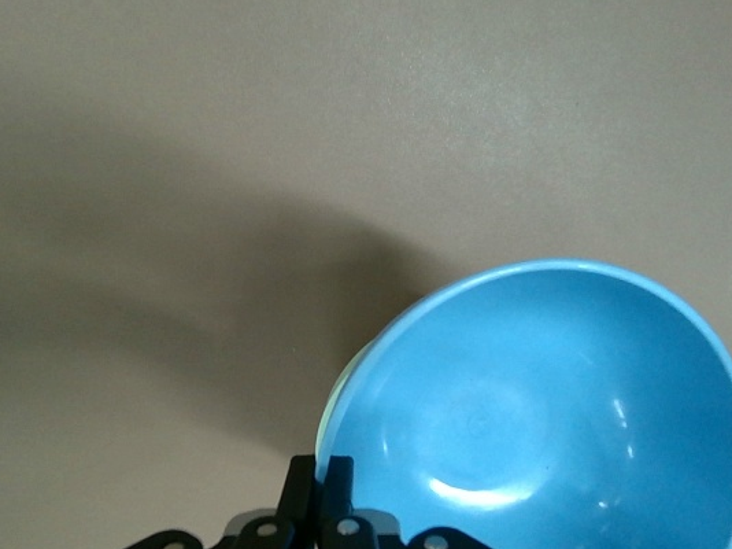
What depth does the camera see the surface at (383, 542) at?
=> Around 0.118 meters.
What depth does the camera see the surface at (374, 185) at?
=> Around 0.273 meters.
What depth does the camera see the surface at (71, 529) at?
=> Around 0.305 meters.
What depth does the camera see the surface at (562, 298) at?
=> Around 0.154 meters.
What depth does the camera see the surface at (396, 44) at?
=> Around 0.256 meters.
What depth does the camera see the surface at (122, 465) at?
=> Around 0.298 meters.
